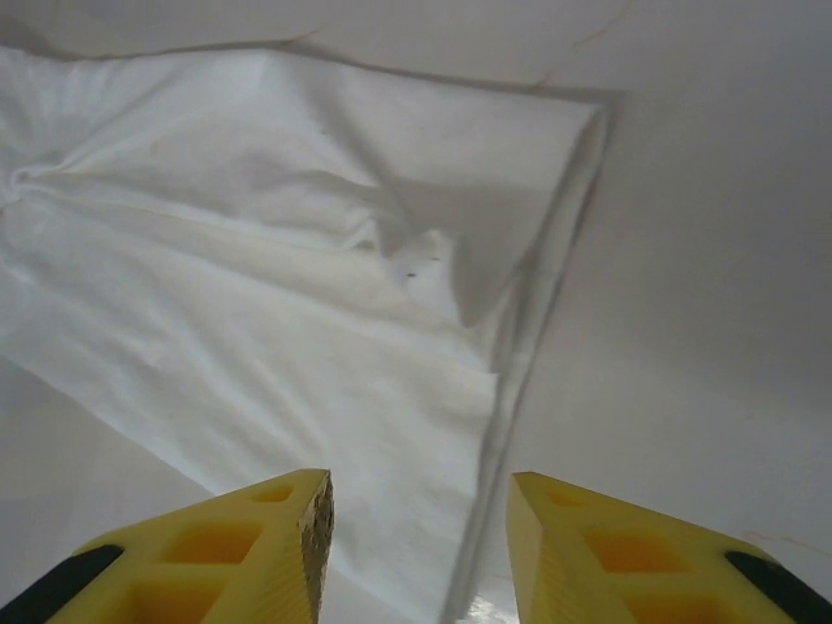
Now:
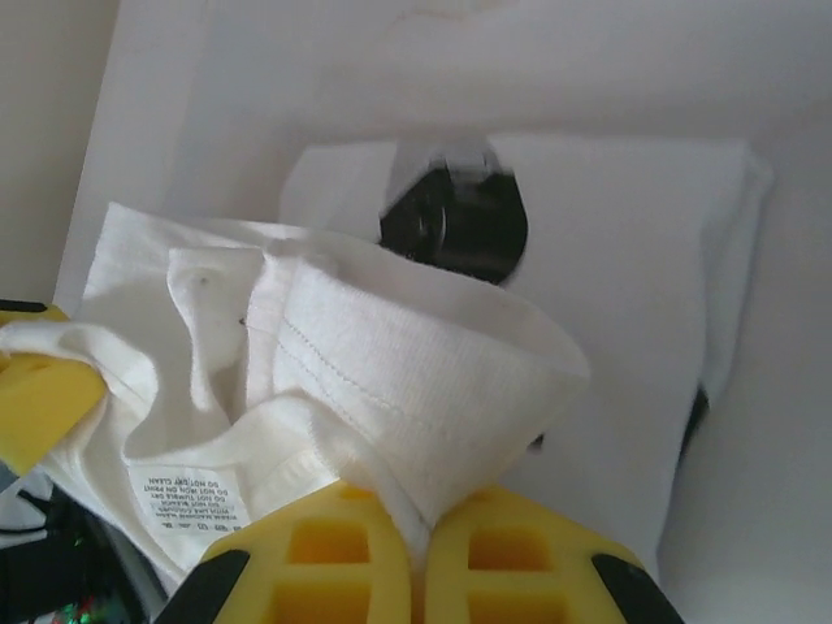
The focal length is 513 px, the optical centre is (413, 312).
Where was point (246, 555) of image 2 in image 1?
on the gripper
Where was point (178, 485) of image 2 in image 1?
out of view
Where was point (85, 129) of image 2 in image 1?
out of view
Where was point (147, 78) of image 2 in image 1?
out of view
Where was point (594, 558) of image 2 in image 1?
on the gripper
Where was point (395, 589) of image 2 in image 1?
on the gripper
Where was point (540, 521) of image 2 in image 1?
on the gripper
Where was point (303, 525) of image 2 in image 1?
on the gripper
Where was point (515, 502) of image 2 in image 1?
on the gripper
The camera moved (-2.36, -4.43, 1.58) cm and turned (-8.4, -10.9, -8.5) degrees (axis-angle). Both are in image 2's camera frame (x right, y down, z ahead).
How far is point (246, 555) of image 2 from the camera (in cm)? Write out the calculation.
Same point in image 1: it moves with the camera, so can't triangulate
Depth by eye: about 6.2 cm
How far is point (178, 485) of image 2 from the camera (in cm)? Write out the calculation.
Same point in image 1: out of view, so can't triangulate
Depth by eye: about 12.6 cm
